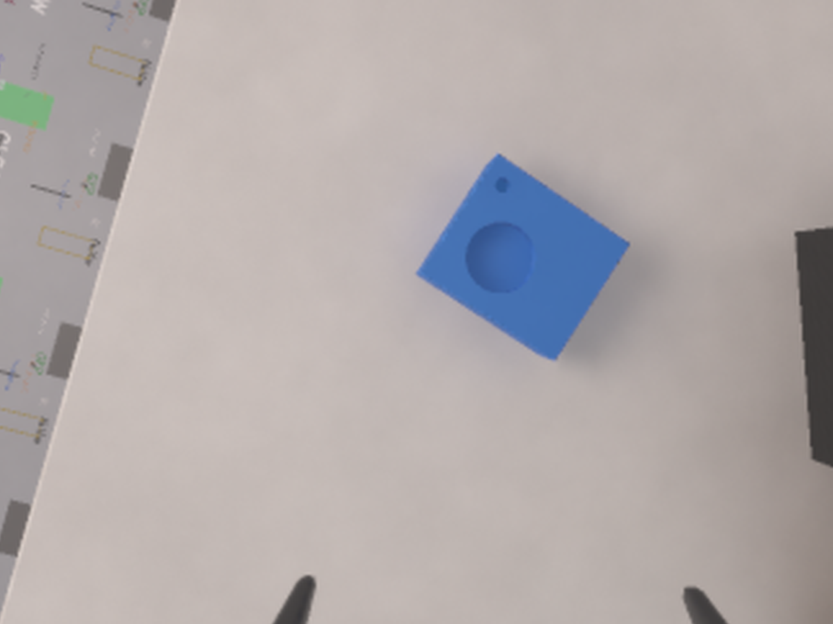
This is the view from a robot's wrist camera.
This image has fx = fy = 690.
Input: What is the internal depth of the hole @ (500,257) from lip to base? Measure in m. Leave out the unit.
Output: 0.006
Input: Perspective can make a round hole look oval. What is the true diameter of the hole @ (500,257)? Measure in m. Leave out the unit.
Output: 0.027
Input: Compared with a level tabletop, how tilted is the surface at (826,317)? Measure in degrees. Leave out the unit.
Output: 90
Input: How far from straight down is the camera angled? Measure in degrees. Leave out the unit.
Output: 5
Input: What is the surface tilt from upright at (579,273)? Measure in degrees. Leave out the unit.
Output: 90
